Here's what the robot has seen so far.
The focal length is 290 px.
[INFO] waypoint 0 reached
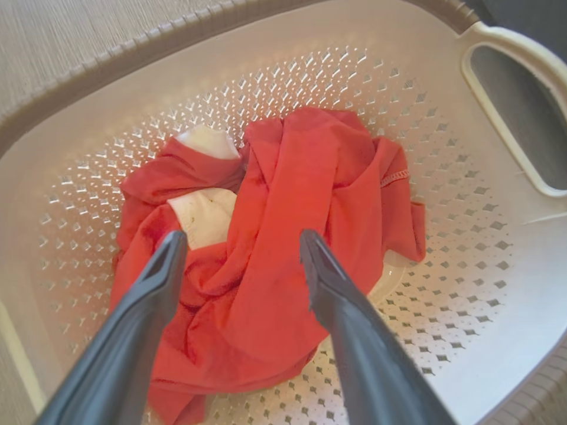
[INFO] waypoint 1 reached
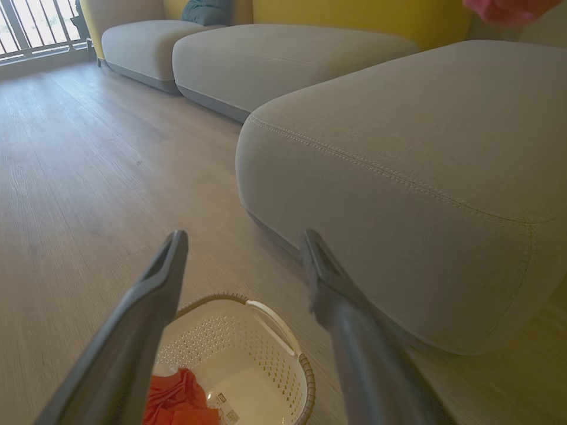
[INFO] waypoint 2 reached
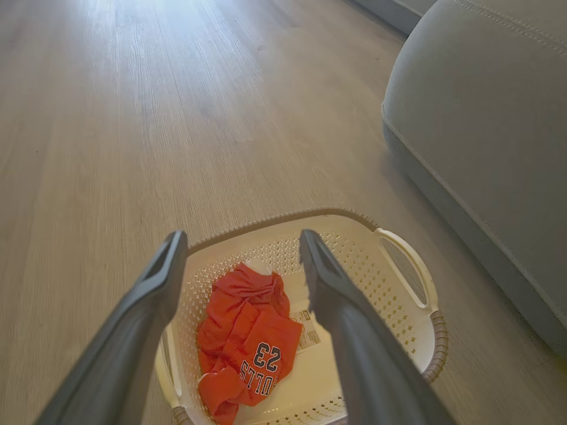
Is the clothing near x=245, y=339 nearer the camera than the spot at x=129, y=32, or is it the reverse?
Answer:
clothing near x=245, y=339
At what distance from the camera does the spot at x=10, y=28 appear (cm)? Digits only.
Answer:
111.5
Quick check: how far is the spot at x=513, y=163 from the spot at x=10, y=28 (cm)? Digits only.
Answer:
187.0
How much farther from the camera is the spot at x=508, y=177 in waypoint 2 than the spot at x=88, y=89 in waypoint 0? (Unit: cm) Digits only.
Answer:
26.9
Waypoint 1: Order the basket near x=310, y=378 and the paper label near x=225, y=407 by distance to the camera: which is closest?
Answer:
basket
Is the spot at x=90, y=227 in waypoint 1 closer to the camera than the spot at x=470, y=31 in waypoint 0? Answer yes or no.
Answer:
no
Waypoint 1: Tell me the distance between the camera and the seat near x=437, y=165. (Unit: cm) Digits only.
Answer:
38.8
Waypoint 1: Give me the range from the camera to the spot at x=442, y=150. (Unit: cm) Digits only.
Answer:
40.3
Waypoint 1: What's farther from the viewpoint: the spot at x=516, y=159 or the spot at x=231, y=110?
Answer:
spot at x=231, y=110
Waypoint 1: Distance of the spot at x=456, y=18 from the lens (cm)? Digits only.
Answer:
112.0
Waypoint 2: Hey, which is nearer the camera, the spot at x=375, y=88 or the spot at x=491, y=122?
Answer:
spot at x=491, y=122
